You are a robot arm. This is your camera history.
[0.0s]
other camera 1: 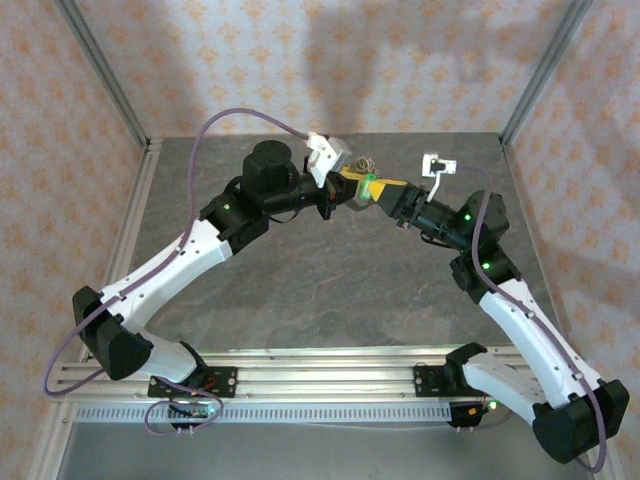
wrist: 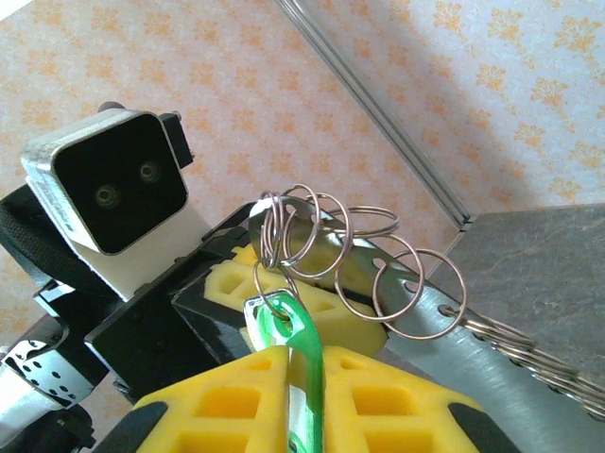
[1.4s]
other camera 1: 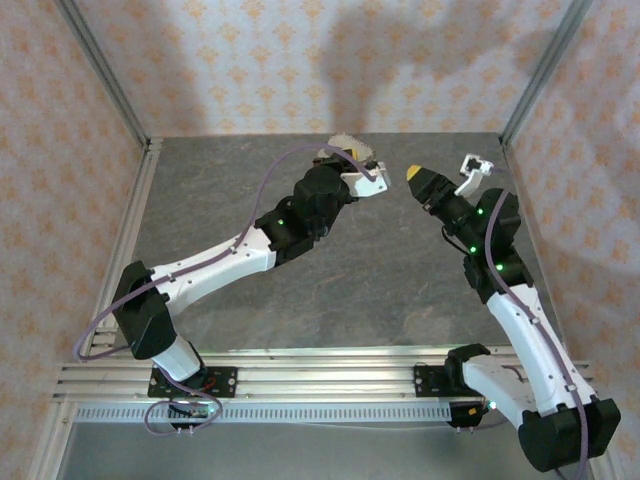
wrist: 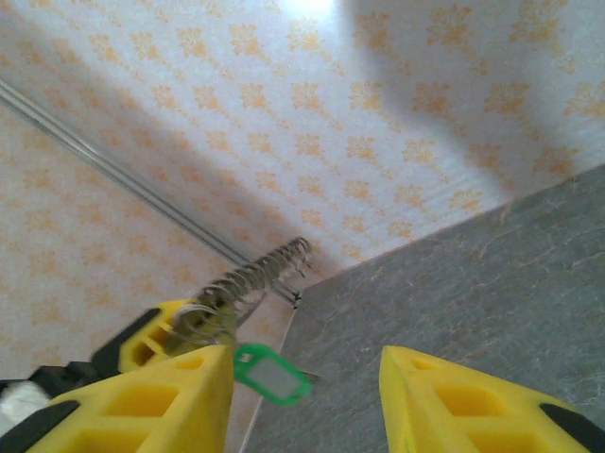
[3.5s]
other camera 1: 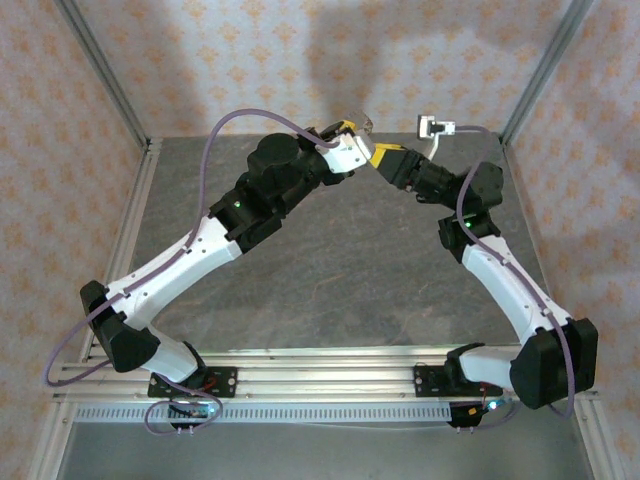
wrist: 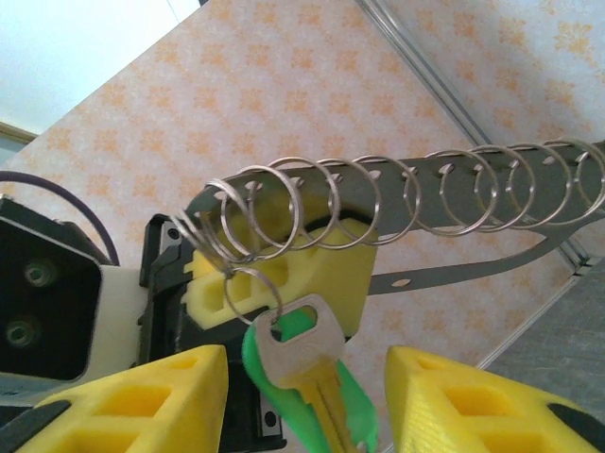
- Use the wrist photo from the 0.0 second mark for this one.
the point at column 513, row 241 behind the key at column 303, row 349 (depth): 0.624 meters
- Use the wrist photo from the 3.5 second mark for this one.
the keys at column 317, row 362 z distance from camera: 0.094 meters
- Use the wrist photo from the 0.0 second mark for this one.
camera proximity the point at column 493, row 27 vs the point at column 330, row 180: the point at column 493, row 27
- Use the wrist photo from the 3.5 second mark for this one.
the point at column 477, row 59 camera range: 0.670 meters
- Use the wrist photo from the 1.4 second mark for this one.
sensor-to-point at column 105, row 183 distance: 0.858 meters
